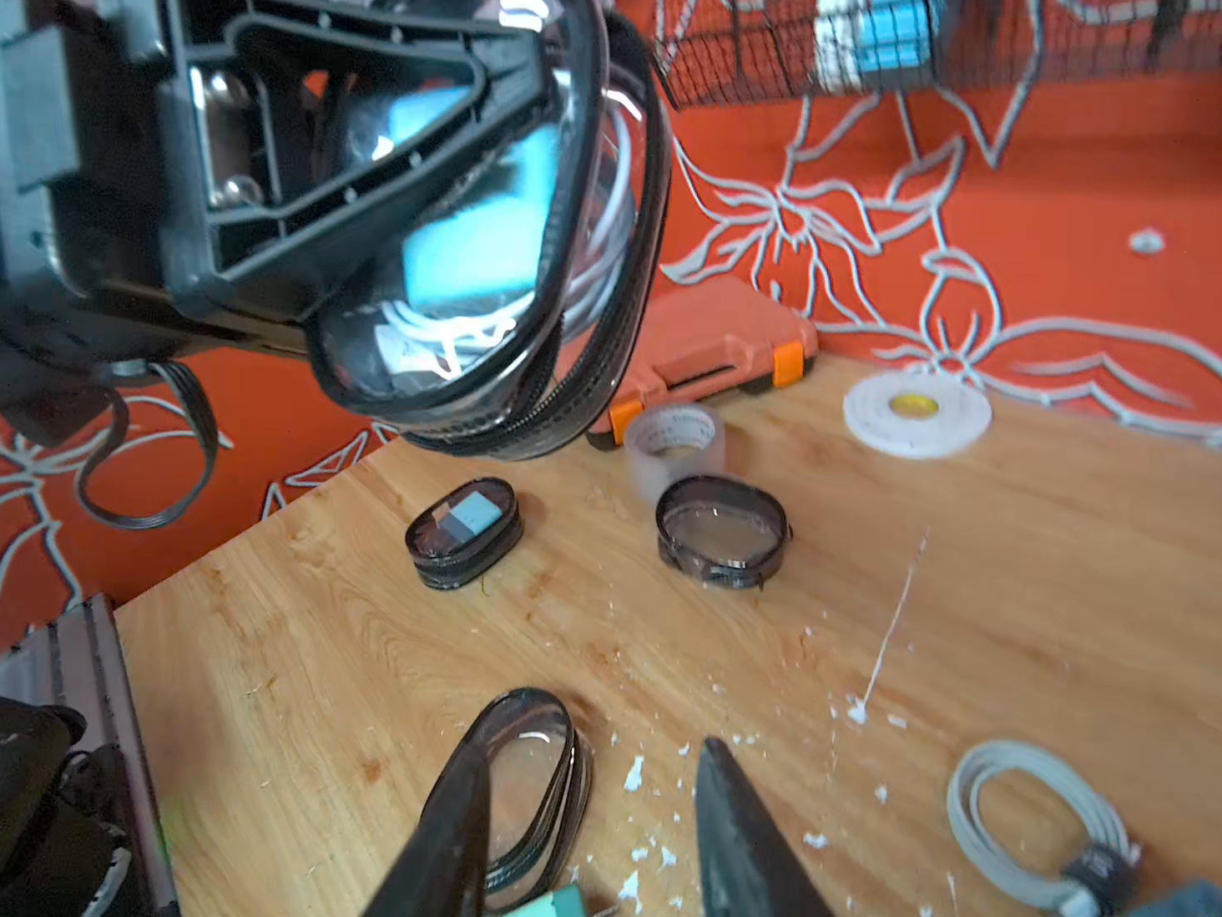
Width-wise, the tape roll at x=676, y=434 comes in at 9.5 centimetres.
In camera coordinates, the tape roll at x=676, y=434 has a depth of 54.2 centimetres.
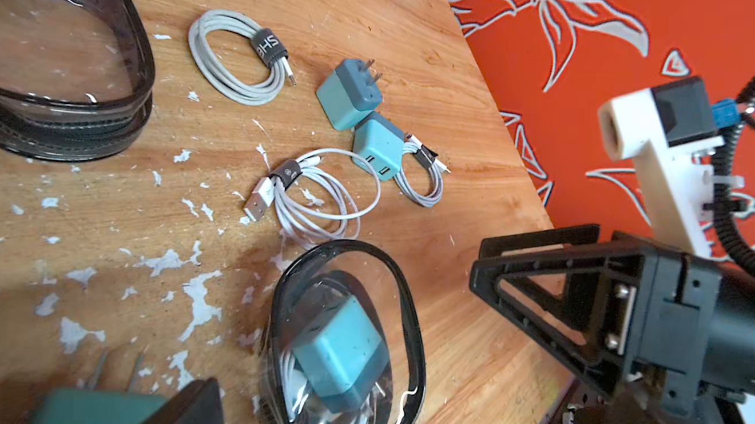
Width-wise, the teal adapter at x=350, y=96 comes in at 5.0 centimetres.
In camera coordinates, the teal adapter at x=350, y=96 has a depth of 31.9 centimetres.
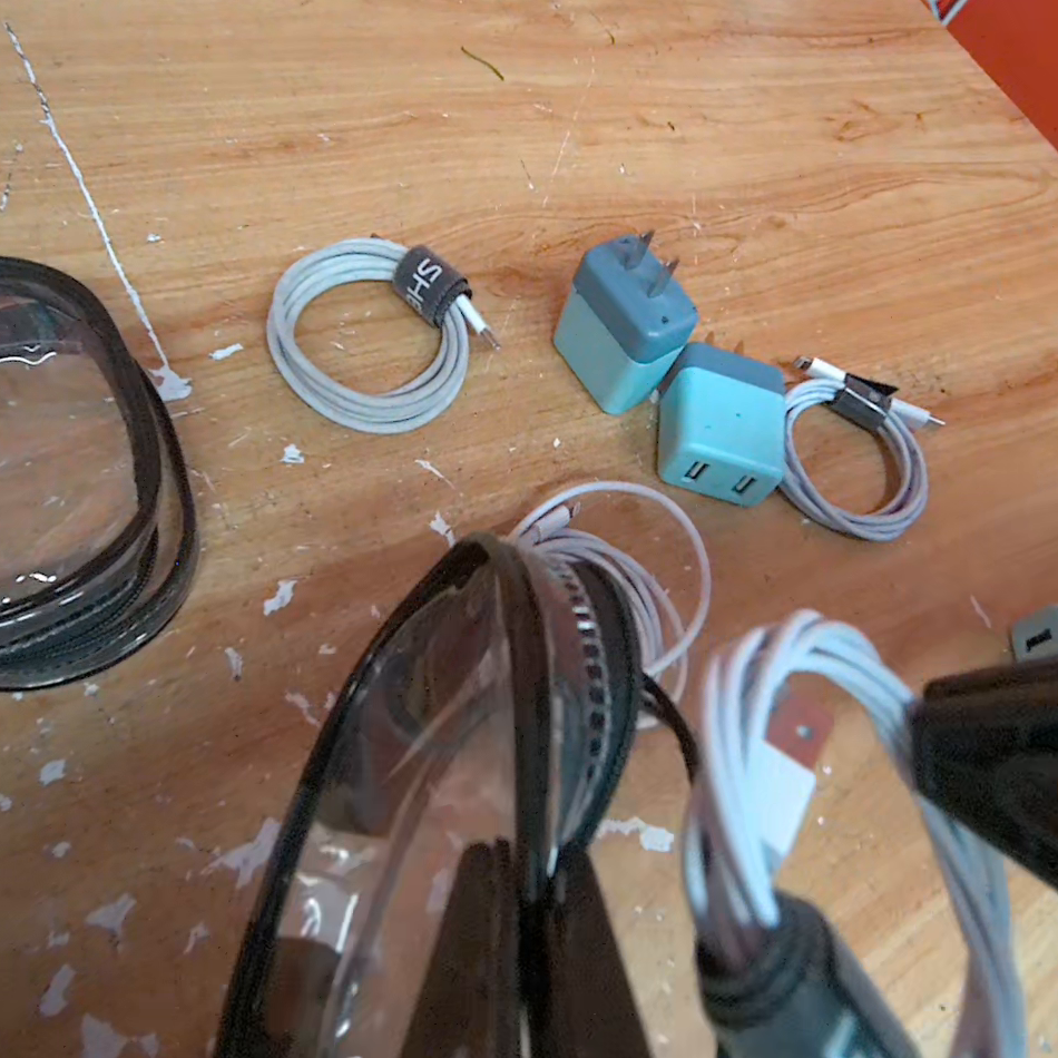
In camera coordinates, the teal adapter at x=632, y=315 has a depth of 24.8 centimetres.
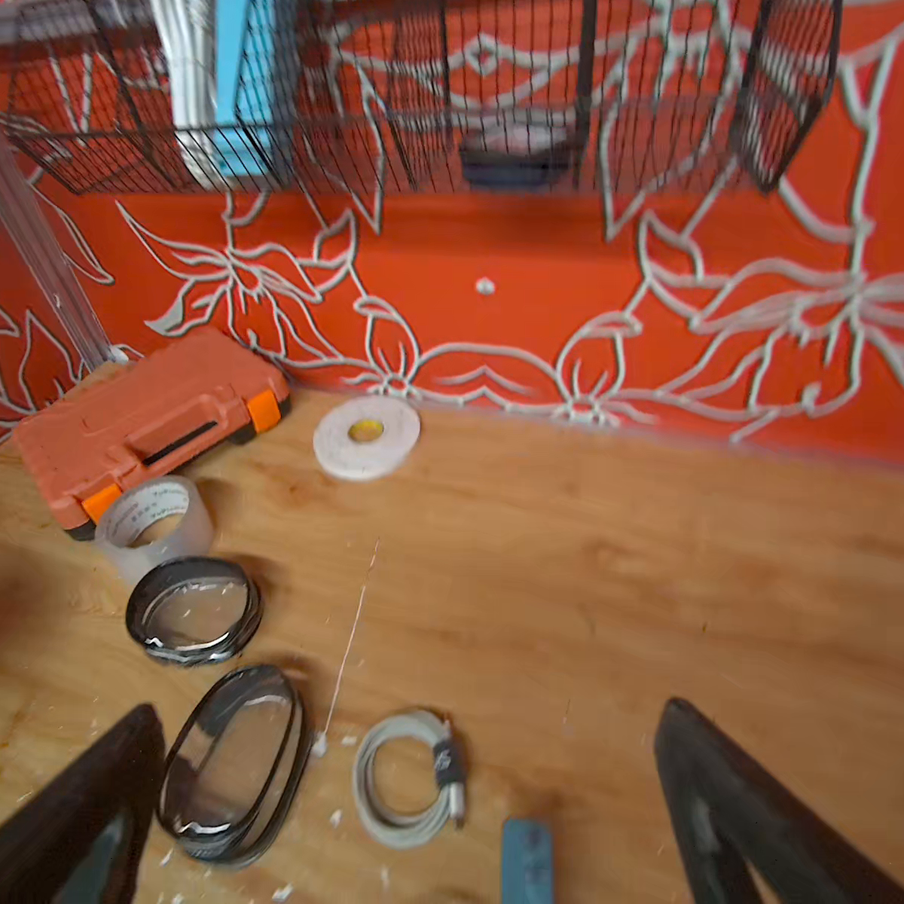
In camera coordinates, the tape roll at x=365, y=435 has a depth of 59.2 centimetres.
